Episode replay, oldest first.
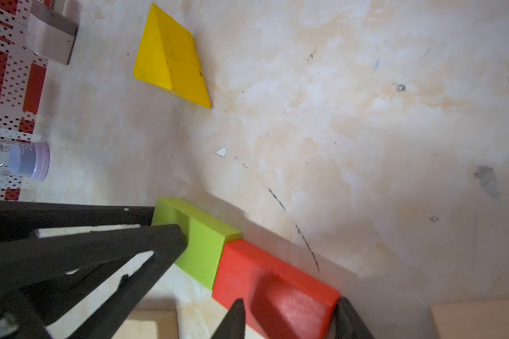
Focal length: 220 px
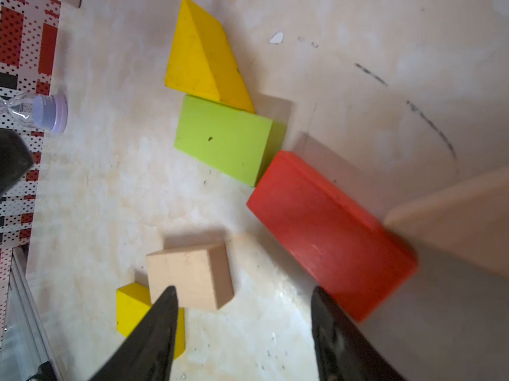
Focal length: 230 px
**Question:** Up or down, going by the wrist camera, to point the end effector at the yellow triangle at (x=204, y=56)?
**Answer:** up

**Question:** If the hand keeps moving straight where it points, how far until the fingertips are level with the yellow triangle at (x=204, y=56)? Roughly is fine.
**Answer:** roughly 52 mm

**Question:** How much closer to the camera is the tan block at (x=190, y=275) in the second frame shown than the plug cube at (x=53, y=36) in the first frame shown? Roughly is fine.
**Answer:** 96 mm

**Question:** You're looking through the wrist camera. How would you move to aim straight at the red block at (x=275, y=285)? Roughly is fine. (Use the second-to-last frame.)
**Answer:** left by 4 mm; up by 9 mm

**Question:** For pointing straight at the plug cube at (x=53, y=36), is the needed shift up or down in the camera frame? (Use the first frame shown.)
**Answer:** up

